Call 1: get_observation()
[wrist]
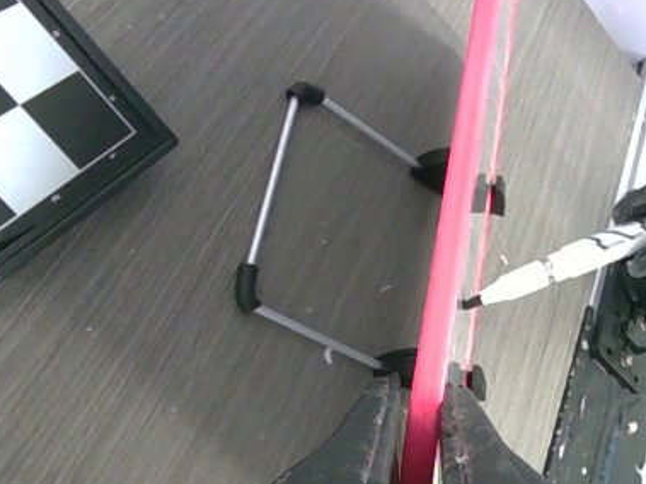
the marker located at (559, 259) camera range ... 214 mm
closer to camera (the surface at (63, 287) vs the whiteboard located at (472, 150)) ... The whiteboard located at (472, 150)
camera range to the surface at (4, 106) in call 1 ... 338 mm
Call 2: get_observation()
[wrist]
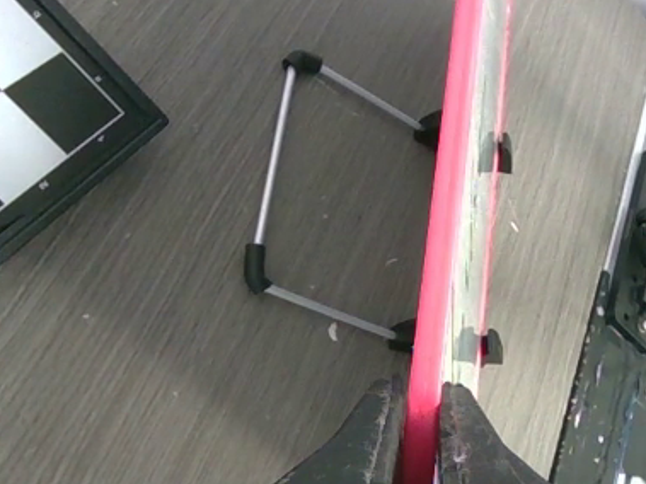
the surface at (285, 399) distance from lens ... 383 mm
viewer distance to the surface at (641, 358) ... 564 mm
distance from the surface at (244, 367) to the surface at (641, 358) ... 353 mm
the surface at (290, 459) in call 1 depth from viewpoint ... 381 mm
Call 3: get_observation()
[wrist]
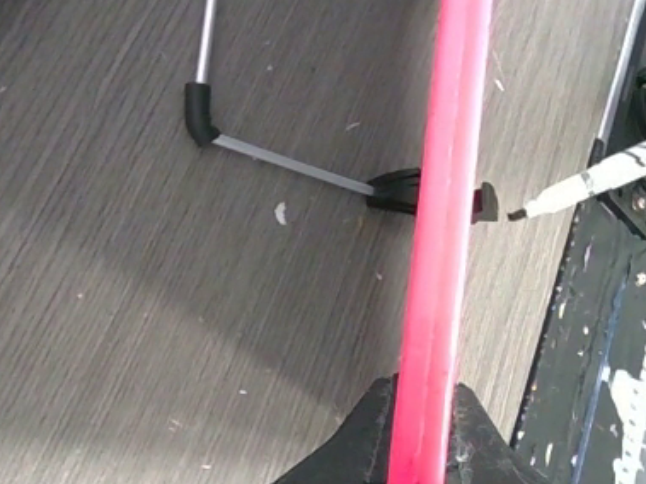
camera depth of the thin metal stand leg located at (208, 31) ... 337 mm
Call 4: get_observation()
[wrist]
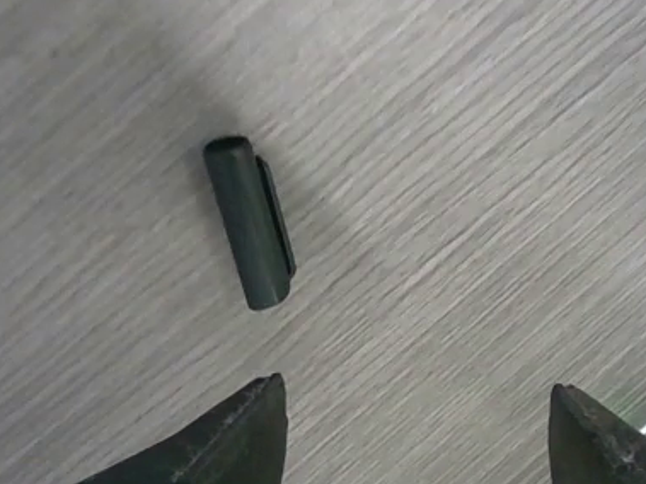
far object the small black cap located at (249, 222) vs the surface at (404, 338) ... The surface at (404, 338)
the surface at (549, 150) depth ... 206 mm
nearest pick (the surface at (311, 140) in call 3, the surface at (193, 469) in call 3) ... The surface at (193, 469) in call 3
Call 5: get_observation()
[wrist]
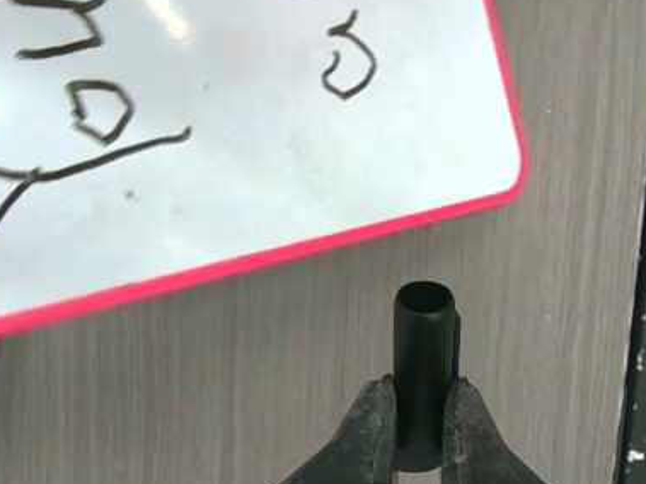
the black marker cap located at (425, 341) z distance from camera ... 126 mm
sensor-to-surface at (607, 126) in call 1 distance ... 697 mm
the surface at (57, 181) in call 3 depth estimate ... 291 mm
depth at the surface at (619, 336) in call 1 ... 585 mm
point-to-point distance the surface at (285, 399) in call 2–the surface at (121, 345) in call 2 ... 87 mm
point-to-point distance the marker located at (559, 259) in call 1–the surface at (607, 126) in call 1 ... 539 mm
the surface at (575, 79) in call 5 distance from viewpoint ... 405 mm
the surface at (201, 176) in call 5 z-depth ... 277 mm
